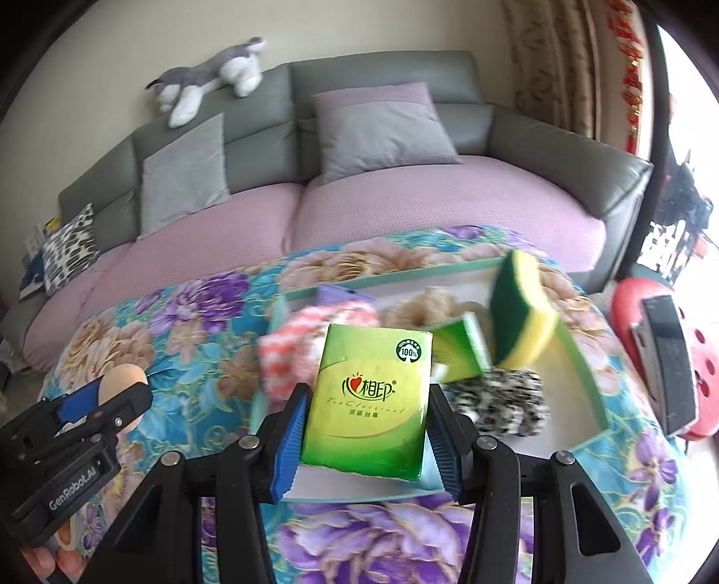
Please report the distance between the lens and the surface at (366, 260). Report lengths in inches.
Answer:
15.7 in
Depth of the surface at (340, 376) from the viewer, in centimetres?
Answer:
10.6 cm
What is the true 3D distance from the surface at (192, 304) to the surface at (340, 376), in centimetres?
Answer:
39.5 cm
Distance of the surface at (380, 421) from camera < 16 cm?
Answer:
Yes
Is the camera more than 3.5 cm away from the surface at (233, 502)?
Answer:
Yes
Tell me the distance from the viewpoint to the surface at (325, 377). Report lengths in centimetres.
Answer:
10.7 cm
